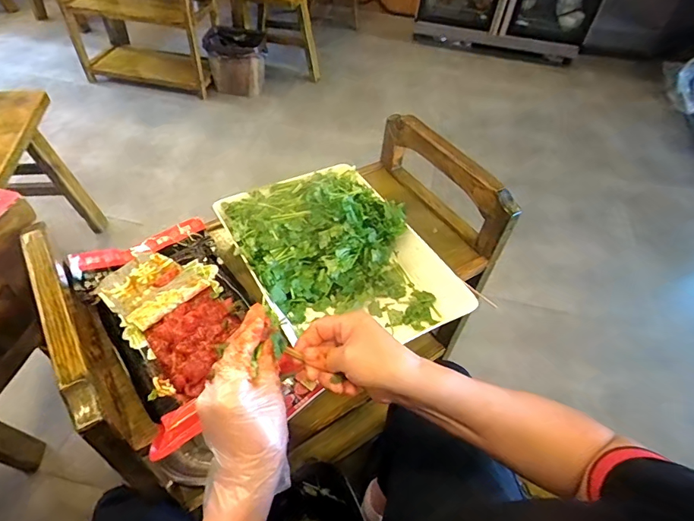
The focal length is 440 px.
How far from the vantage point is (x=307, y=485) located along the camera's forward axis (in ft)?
2.712

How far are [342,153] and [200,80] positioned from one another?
0.746 meters

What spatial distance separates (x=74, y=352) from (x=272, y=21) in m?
1.751

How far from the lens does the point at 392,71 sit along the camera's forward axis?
163.4cm

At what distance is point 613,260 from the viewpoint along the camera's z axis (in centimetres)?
133.2

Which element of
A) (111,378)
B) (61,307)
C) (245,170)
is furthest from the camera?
(245,170)

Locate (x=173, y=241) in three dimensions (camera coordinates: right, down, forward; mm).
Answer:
(-249, -28, 625)

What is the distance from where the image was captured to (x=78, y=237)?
4.481 ft

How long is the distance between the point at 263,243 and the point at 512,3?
4.801 feet

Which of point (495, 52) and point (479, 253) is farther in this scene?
point (495, 52)

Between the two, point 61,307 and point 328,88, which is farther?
point 328,88

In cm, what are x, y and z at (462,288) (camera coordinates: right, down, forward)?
(15.0, 3.7, 56.5)

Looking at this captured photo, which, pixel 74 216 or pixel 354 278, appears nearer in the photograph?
pixel 354 278

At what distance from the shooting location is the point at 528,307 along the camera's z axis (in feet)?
4.597

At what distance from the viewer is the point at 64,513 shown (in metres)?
0.938

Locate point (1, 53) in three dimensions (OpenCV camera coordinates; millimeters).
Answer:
(-1557, -934, 1964)

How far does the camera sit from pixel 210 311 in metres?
0.544

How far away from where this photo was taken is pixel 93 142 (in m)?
1.642

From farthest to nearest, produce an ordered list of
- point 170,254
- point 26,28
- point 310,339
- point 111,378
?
point 26,28 → point 170,254 → point 111,378 → point 310,339

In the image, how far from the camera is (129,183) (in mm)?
1539

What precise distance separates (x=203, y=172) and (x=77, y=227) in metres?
0.437

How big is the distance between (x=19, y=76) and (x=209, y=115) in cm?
87.7

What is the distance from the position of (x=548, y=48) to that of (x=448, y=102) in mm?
350
